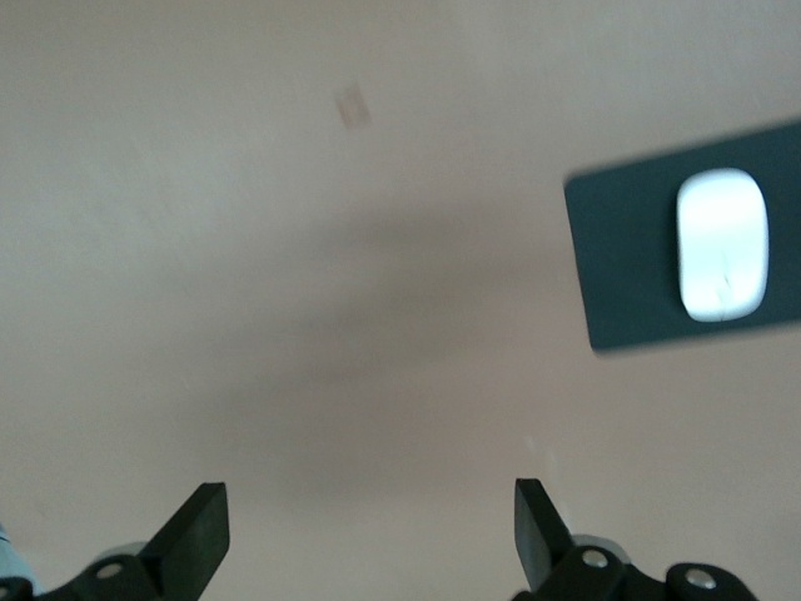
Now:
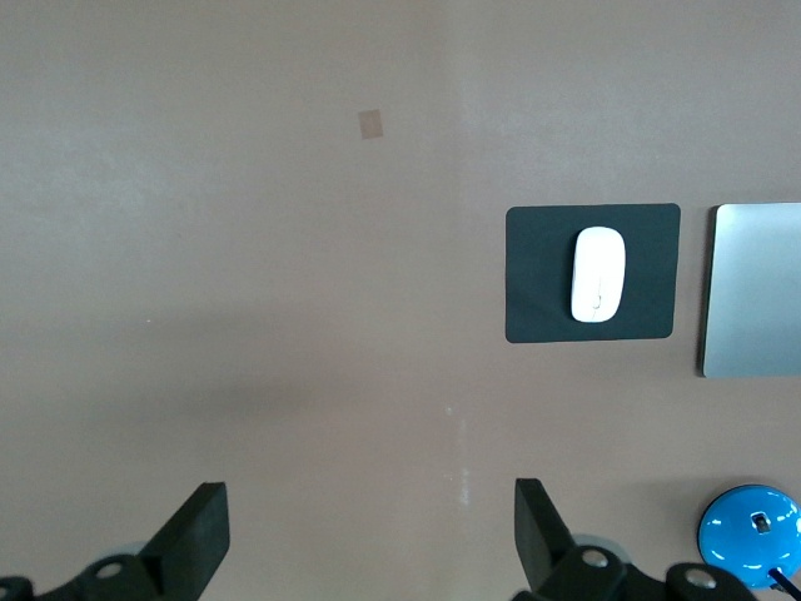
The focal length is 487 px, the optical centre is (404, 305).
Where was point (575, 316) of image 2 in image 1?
[690, 311]
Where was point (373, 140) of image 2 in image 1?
[360, 124]
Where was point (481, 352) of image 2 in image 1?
[558, 370]
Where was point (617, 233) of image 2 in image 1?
[746, 175]
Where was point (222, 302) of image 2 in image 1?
[242, 351]
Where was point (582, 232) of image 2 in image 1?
[686, 183]
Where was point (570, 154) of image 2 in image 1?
[651, 70]
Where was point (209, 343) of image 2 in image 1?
[242, 395]
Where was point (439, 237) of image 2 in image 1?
[474, 232]
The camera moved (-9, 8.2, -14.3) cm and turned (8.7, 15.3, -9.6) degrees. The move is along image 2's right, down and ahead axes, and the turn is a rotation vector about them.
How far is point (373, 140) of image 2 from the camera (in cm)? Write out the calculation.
Match in image 1: (360, 124)
Lens distortion: small
Without the rotation = (360, 124) rotated by (-8.7, -15.3, 9.6) degrees = (254, 181)
Shift in x = 254 - 373 = -119 px
Pixels from centre = 254 - 404 = -150 px
Depth = (focal length * move right - pixels from centre * move ahead) / shift = (487 * (-9) - (-150) * (-14.3)) / (-119) = (-4383 - 2145) / (-119) = -6528 / (-119) = 54.9 cm
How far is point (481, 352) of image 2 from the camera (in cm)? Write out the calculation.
Match in image 1: (558, 370)
Lens distortion: small
Without the rotation = (558, 370) rotated by (-8.7, -15.3, 9.6) degrees = (407, 457)
Shift in y = 457 - 352 = 105 px
Pixels from centre = 457 - 305 = 152 px
Depth = (focal length * move down - pixels from centre * move ahead) / shift = (487 * 8.2 - 152 * (-14.3)) / 105 = (3993.4 - (-2173.6)) / 105 = 6167 / 105 = 58.7 cm
